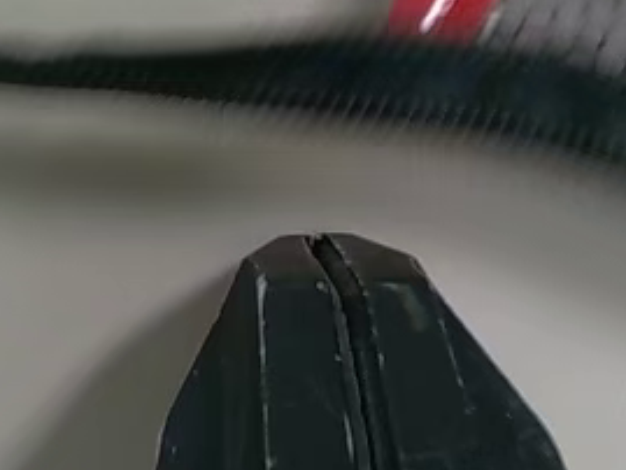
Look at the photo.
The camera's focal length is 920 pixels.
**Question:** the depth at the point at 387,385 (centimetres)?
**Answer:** 6.8 centimetres

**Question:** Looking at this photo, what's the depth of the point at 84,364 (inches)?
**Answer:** 3.8 inches

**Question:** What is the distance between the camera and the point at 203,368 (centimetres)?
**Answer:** 7.3 centimetres

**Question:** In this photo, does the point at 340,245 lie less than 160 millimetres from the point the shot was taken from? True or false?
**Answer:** true

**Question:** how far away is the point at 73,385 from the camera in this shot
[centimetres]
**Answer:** 9.6 centimetres

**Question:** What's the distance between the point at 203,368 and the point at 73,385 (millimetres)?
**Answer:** 29 millimetres

